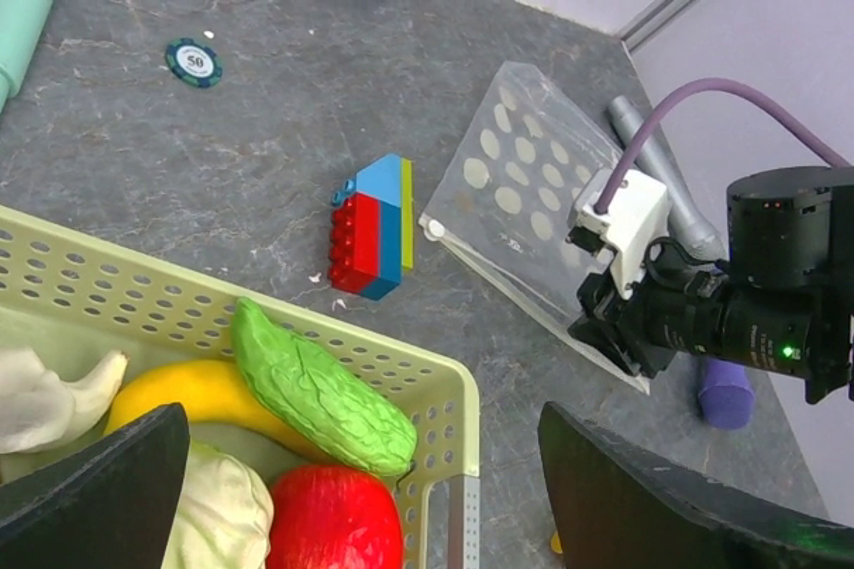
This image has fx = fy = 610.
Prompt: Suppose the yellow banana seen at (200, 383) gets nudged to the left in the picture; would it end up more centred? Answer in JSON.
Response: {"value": "no"}

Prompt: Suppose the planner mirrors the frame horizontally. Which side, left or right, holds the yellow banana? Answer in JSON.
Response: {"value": "right"}

